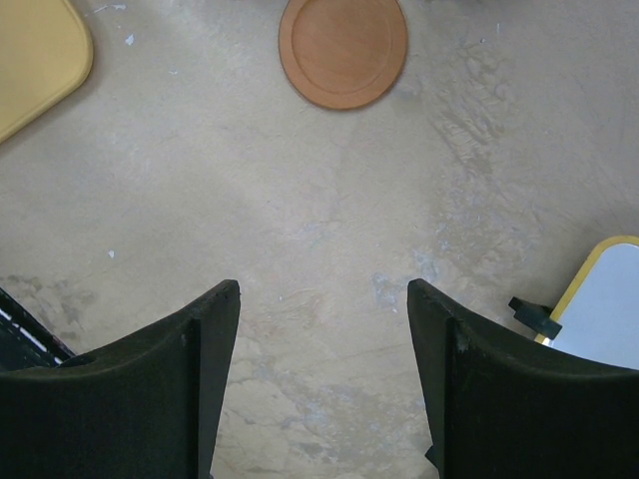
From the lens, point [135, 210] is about 312 mm away.
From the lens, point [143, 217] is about 313 mm away.
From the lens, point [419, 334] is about 130 mm away.
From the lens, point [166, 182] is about 306 mm away.
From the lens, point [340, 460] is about 366 mm away.
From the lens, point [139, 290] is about 329 mm away.
